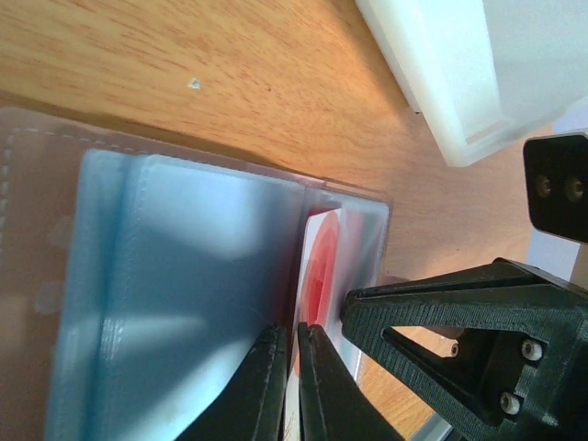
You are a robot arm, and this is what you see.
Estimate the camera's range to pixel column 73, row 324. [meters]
0.07 meters
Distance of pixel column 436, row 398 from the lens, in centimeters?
13 centimeters
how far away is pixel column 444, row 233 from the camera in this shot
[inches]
10 inches
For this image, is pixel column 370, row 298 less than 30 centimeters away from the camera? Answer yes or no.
Yes
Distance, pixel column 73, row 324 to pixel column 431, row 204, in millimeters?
207 millimeters
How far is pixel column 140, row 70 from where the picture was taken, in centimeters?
8 centimeters
